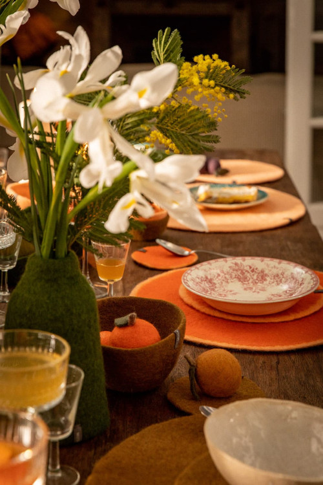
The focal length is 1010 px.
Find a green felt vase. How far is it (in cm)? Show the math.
Location: (69, 321)
Edge pixels: (38, 256), (104, 429)
Span in the image = sqrt((104 - 38)^2 + (429 - 256)^2) = 185 px
Actual span: about 23.5 cm
Distance from the camera = focal length * actual span / span in the image = 1010 * 23.5 / 185 = 128.3 cm
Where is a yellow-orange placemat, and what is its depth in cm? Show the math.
Location: (252, 215)
Edge pixels: (168, 227), (304, 206)
Span in the image = sqrt((304 - 168)^2 + (227 - 206)^2) = 138 px
Actual span: about 32.9 cm
Distance from the camera = focal length * actual span / span in the image = 1010 * 32.9 / 138 = 240.8 cm
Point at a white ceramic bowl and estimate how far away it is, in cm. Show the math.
Location: (250, 284)
Edge pixels: (181, 280), (317, 286)
Span in the image = sqrt((317 - 181)^2 + (286 - 280)^2) = 136 px
Actual span: about 24.4 cm
Distance from the camera = focal length * actual span / span in the image = 1010 * 24.4 / 136 = 181.2 cm
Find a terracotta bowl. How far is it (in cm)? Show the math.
Location: (145, 357)
Edge pixels: (132, 392), (150, 299)
Span in the image = sqrt((150 - 132)^2 + (392 - 299)^2) = 95 px
Actual span: about 13.2 cm
Distance from the camera = focal length * actual span / span in the image = 1010 * 13.2 / 95 = 140.3 cm
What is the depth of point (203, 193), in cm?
252.6
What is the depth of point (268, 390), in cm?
144.9
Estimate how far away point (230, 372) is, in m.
1.401
